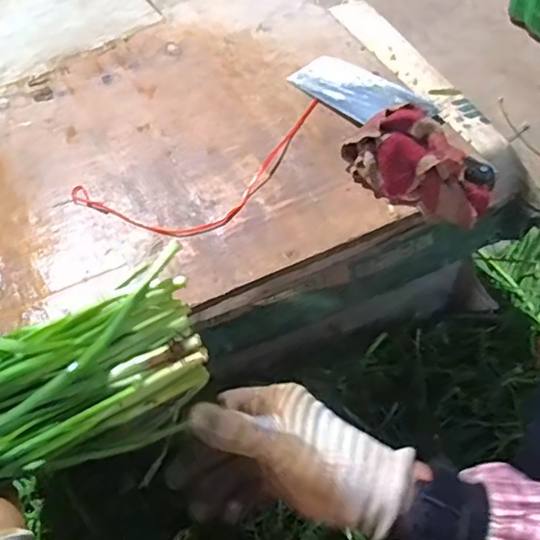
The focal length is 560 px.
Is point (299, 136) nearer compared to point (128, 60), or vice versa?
point (299, 136)

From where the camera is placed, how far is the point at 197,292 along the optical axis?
51.6cm

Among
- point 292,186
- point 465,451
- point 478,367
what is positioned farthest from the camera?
point 478,367

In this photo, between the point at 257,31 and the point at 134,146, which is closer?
the point at 134,146

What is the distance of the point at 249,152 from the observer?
62.2cm

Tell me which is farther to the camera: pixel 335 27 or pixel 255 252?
pixel 335 27

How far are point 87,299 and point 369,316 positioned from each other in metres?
0.515

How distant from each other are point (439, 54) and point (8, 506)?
140.0 cm

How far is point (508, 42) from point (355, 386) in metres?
1.100

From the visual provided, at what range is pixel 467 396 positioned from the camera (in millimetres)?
748

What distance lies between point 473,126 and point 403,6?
118.7 centimetres

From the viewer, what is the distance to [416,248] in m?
0.677

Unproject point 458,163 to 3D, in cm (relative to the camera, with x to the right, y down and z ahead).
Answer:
(17.8, -10.0, 53.1)

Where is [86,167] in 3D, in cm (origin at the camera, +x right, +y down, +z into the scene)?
(-20.4, -11.4, 61.4)

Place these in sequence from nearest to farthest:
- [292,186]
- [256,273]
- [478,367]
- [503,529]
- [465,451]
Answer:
[503,529] < [256,273] < [292,186] < [465,451] < [478,367]

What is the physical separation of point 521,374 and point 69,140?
0.663 meters

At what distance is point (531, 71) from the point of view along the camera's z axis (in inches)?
51.14

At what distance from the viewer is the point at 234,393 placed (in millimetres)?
391

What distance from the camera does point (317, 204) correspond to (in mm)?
575

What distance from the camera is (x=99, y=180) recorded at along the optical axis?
1.981 ft

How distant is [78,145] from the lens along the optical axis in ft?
2.089

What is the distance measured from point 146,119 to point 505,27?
117.3 centimetres

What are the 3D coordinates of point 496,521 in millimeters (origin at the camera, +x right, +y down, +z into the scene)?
(129, 143, 323)
